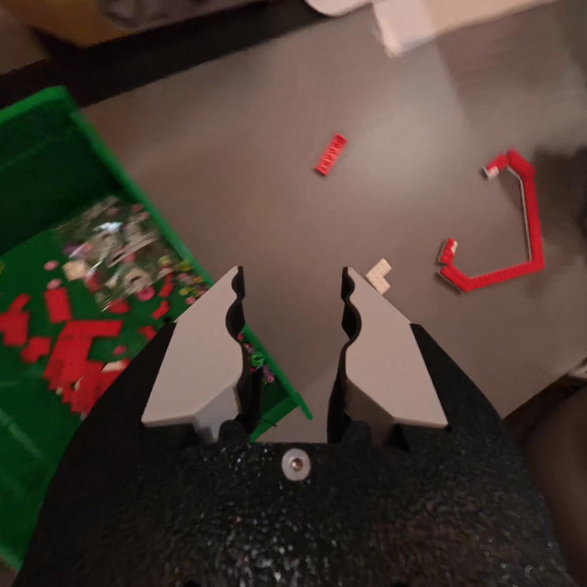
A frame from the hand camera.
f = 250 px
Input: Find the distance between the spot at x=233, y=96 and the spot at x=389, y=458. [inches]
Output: 13.1
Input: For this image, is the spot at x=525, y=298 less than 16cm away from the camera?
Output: no
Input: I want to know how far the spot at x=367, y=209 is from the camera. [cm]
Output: 30.1
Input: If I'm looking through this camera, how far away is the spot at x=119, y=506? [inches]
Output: 1.7
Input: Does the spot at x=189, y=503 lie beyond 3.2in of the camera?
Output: no
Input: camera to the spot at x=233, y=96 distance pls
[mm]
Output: 262
